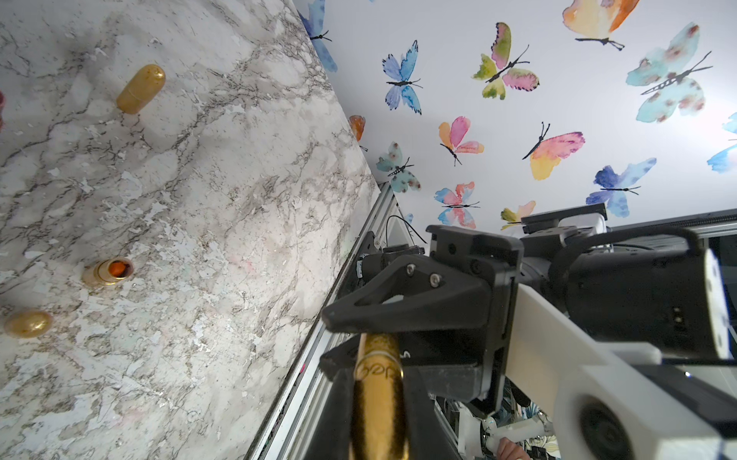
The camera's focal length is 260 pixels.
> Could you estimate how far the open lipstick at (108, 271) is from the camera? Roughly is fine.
20 cm
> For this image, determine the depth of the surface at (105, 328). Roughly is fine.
23 cm
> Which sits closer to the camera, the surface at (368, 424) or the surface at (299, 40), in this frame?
the surface at (368, 424)
